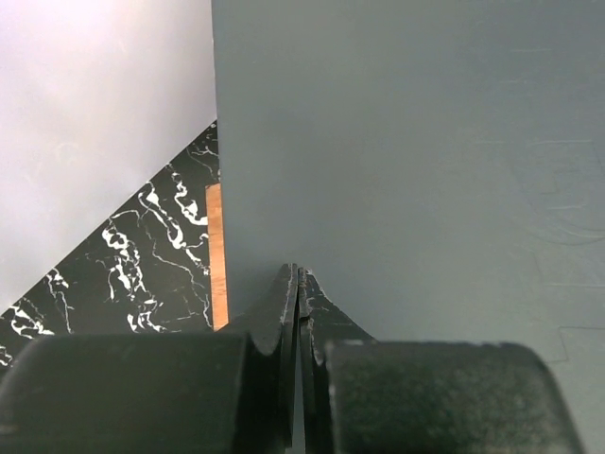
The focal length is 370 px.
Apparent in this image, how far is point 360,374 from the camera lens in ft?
0.11

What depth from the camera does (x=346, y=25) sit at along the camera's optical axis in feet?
0.63

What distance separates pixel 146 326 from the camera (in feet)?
1.56

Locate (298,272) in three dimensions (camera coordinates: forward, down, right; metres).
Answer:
(0.139, 0.016, -0.002)

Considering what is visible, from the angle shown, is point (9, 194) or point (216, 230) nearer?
point (9, 194)

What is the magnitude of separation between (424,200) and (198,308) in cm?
38.4

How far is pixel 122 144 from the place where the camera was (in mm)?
444

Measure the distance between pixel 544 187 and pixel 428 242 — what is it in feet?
0.18

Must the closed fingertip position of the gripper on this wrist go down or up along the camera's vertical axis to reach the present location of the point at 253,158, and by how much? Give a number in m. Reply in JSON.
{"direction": "up", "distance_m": 0.053}

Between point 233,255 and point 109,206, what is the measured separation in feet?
1.38

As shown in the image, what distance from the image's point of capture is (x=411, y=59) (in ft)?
0.60

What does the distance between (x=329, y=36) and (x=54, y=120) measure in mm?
307

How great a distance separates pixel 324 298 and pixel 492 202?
0.307 ft

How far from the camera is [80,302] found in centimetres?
49.3

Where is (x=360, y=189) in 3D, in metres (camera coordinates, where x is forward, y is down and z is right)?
(0.165, -0.018, 0.025)

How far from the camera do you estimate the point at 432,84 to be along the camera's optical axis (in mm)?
177

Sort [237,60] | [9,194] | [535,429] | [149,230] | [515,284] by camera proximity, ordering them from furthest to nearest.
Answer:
[149,230], [9,194], [237,60], [515,284], [535,429]

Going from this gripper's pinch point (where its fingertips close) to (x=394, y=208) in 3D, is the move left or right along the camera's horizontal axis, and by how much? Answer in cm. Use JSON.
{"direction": "right", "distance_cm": 4.2}

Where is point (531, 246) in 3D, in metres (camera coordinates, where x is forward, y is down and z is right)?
(0.150, 0.007, 0.093)

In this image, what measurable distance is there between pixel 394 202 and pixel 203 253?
1.229 ft

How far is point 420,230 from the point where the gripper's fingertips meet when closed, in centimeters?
5.6

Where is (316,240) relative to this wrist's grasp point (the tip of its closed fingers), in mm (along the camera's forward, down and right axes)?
(11, -15, 7)

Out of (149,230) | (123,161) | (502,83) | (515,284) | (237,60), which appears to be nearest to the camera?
(515,284)

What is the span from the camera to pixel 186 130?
51.0 centimetres

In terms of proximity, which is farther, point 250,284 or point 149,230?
point 149,230

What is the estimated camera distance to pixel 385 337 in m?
0.15
